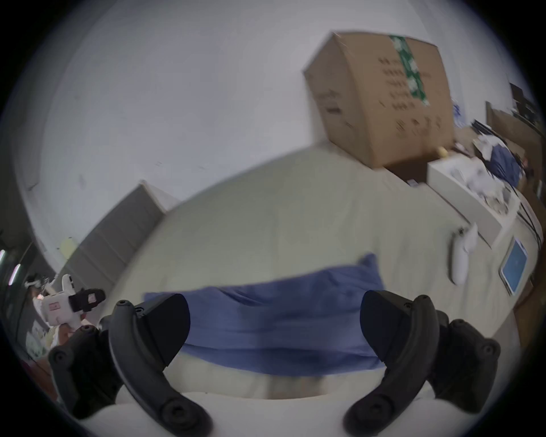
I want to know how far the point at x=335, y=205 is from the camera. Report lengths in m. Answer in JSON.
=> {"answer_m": 0.430}
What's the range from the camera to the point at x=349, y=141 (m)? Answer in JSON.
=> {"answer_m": 0.623}
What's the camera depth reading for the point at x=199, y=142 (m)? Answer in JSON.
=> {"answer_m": 0.993}
